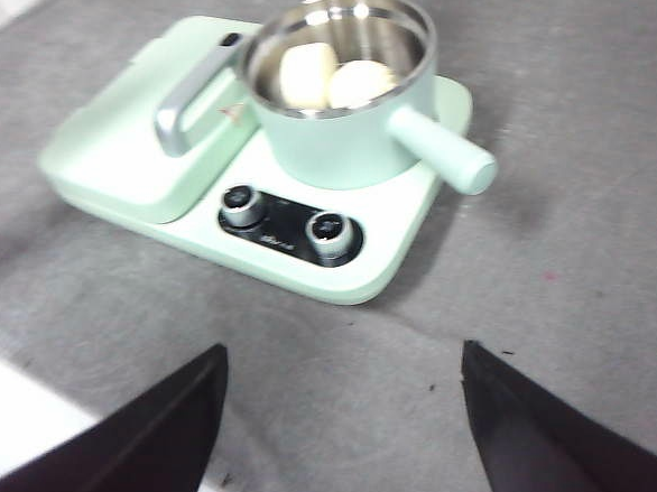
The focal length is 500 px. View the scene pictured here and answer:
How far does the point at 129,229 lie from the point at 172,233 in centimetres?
7.8

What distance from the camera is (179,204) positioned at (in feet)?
1.42

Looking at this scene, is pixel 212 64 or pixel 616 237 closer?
pixel 616 237

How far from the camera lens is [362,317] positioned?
41.2 centimetres

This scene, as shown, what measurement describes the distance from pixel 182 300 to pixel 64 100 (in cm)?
40.8

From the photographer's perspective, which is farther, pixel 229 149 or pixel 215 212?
pixel 229 149

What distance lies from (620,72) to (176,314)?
1.656ft

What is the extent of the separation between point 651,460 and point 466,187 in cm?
27.5

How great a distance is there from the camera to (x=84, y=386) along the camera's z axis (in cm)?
42.5

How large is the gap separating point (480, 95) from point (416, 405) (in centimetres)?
34.3

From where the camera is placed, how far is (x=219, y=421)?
0.11 metres

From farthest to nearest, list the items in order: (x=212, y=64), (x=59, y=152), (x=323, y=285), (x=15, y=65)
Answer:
(x=15, y=65) → (x=59, y=152) → (x=212, y=64) → (x=323, y=285)

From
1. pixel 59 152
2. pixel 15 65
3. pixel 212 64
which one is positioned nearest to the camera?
pixel 212 64

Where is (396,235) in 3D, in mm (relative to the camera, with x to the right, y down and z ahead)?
(52, -8, 387)

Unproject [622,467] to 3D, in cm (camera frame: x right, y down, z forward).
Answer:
(4.1, 3.1, 7.0)

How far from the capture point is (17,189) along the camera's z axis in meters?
0.59

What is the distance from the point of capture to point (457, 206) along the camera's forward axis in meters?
0.46

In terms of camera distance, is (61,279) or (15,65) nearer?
(61,279)

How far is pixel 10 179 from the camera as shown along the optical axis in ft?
2.00

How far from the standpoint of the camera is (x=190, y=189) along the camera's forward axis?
0.44m

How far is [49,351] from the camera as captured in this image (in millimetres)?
452

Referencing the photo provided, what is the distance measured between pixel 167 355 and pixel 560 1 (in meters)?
0.60

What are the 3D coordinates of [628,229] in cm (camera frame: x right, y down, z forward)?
(24.6, -1.4, 41.1)
